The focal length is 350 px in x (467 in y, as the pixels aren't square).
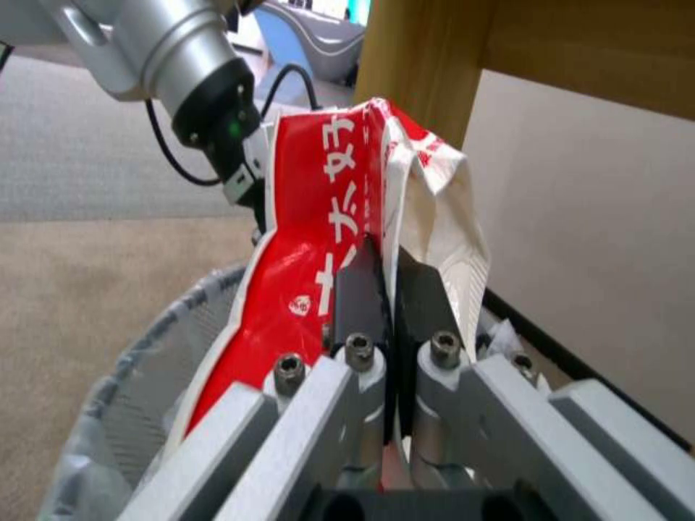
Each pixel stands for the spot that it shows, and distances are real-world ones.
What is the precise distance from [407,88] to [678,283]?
799mm

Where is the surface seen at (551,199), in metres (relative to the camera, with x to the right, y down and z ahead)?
(0.669, -0.152, 1.156)

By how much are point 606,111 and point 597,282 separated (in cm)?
37.6

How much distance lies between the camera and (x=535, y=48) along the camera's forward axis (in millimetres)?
830

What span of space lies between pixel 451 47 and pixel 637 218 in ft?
2.068

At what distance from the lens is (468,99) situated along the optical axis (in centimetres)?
100.0

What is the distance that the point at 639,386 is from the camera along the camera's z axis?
99.1 cm

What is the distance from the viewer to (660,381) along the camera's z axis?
3.115 feet

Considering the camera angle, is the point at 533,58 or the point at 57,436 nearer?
the point at 57,436

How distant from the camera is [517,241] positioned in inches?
50.04

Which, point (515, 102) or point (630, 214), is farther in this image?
point (515, 102)

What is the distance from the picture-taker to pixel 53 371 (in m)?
0.700

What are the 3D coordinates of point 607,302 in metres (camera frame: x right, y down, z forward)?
(0.772, 0.093, 1.042)

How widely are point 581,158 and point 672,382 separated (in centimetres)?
52.2

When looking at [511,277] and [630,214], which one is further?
[511,277]

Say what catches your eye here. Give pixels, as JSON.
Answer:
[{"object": "packet", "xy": [311, 216]}]

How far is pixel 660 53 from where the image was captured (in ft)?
2.090

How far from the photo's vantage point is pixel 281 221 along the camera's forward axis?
16.3cm
